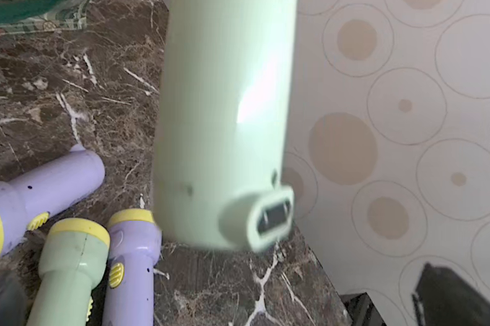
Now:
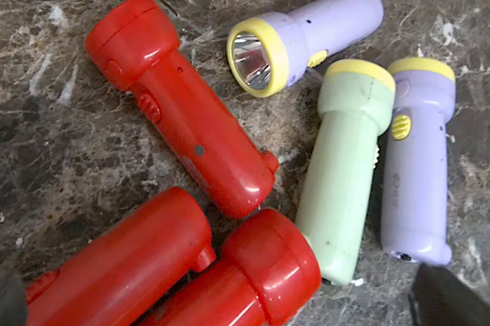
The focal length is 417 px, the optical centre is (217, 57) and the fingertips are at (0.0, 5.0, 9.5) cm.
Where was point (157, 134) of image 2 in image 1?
out of view
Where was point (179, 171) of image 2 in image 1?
out of view
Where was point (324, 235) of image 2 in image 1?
out of view
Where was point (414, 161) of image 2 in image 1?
[125, 306]
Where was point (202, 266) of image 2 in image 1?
out of view
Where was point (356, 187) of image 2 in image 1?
out of view
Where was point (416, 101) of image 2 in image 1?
[130, 248]
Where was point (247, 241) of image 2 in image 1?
out of view
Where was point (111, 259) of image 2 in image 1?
out of view
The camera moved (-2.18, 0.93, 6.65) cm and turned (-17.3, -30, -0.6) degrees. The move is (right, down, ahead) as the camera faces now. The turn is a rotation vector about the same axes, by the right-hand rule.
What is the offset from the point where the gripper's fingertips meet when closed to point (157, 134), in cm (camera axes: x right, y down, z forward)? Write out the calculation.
Match in image 1: out of view, so can't triangulate
Depth ≈ 24.0 cm
Right of the camera ≈ -3.5 cm
Down from the camera ≈ 4.2 cm
From the fingertips = (right, down, depth) - fingertips = (-3.5, 4.2, 24.0) - (0.0, 5.0, 9.5) = (-3.5, -0.8, 14.5) cm
Between the fingers? no
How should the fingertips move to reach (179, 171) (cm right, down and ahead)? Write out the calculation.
Match in image 1: out of view, so can't triangulate
Depth ≈ 23.6 cm
Right of the camera ≈ -2.1 cm
Down from the camera ≈ 6.1 cm
From the fingertips = (right, down, depth) - fingertips = (-2.1, 6.1, 23.6) - (0.0, 5.0, 9.5) = (-2.1, 1.1, 14.1) cm
Between the fingers? no
